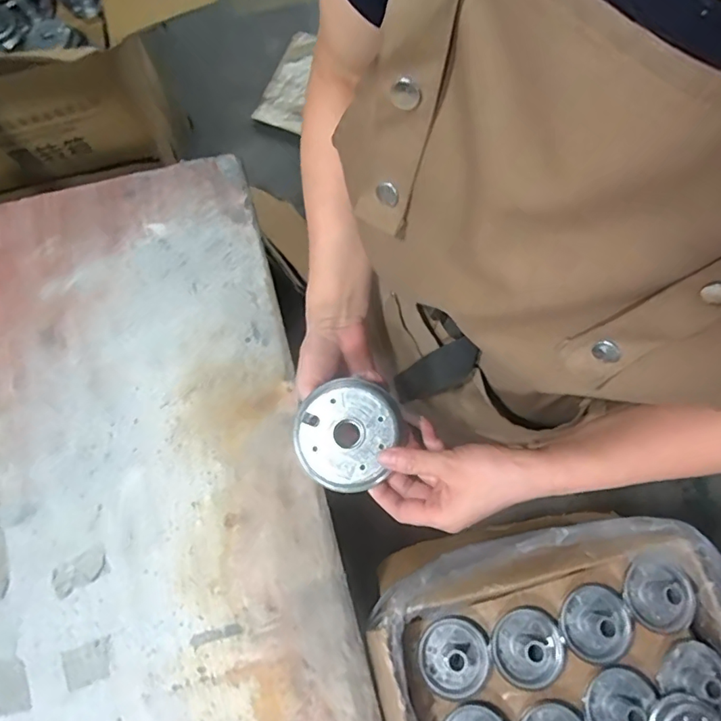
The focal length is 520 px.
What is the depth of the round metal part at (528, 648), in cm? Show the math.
Edge pixels: (527, 607), (527, 689)
Physical size ≈ 10.5 cm
Size in pixels = 689 - 607 = 82 px
Distance from the camera = focal length × physical size / size in pixels = 520 × 10.5 / 82 = 66.6 cm
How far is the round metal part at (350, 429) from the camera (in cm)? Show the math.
Edge pixels: (350, 377), (350, 494)
Physical size ≈ 9.5 cm
Size in pixels = 494 - 377 = 117 px
Distance from the camera = focal length × physical size / size in pixels = 520 × 9.5 / 117 = 42.2 cm
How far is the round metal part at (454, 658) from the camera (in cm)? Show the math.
Edge pixels: (453, 616), (453, 700)
Physical size ≈ 10.6 cm
Size in pixels = 700 - 616 = 84 px
Distance from the camera = focal length × physical size / size in pixels = 520 × 10.6 / 84 = 65.6 cm
